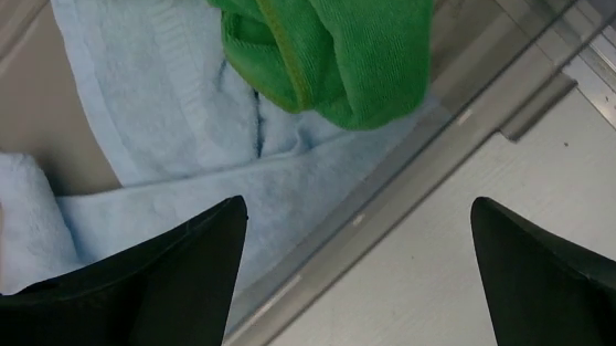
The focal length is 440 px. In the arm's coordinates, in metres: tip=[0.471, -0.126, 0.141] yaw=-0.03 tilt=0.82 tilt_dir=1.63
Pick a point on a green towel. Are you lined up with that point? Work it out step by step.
Green towel: pixel (320, 6)
Going straight down, the gripper lands at: (378, 172)
Error right in the image ~ -0.020 m
Error up in the image ~ 0.079 m
Image right, in the arm's axes = (cos(yaw), sin(yaw)) = (cos(-0.03), sin(-0.03)) = (1.000, -0.030)
Image up, in the arm's axes = (-sin(yaw), cos(yaw)) = (0.030, 1.000)
Move = error right * image right + error up * image up = -0.020 * (1.000, -0.030) + 0.079 * (0.030, 1.000) = (-0.018, 0.080) m
Goal = tip + move = (0.471, -0.126) + (-0.018, 0.080) = (0.453, -0.046) m
Distance to move = sqrt((-0.018)**2 + 0.080**2) = 0.082 m
Lined up (within 0.02 m)? 0.082 >= 0.02, so no
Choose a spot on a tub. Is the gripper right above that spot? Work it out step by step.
Tub: pixel (464, 122)
Going straight down, the gripper lands at: (378, 172)
Error right in the image ~ 0.053 m
Error up in the image ~ 0.031 m
Image right, in the arm's axes = (cos(yaw), sin(yaw)) = (cos(-0.03), sin(-0.03)) = (1.000, -0.030)
Image up, in the arm's axes = (-sin(yaw), cos(yaw)) = (0.030, 1.000)
Move = error right * image right + error up * image up = 0.053 * (1.000, -0.030) + 0.031 * (0.030, 1.000) = (0.054, 0.029) m
Goal = tip + move = (0.471, -0.126) + (0.054, 0.029) = (0.525, -0.097) m
Distance to move = sqrt(0.054**2 + 0.029**2) = 0.061 m
Lined up (within 0.02 m)? 0.061 >= 0.02, so no
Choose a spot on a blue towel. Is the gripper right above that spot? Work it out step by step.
Blue towel: pixel (144, 94)
Going straight down, the gripper lands at: (378, 172)
Error right in the image ~ -0.147 m
Error up in the image ~ 0.049 m
Image right, in the arm's axes = (cos(yaw), sin(yaw)) = (cos(-0.03), sin(-0.03)) = (1.000, -0.030)
Image up, in the arm's axes = (-sin(yaw), cos(yaw)) = (0.030, 1.000)
Move = error right * image right + error up * image up = -0.147 * (1.000, -0.030) + 0.049 * (0.030, 1.000) = (-0.146, 0.053) m
Goal = tip + move = (0.471, -0.126) + (-0.146, 0.053) = (0.325, -0.073) m
Distance to move = sqrt((-0.146)**2 + 0.053**2) = 0.155 m
Lined up (within 0.02 m)? 0.155 >= 0.02, so no
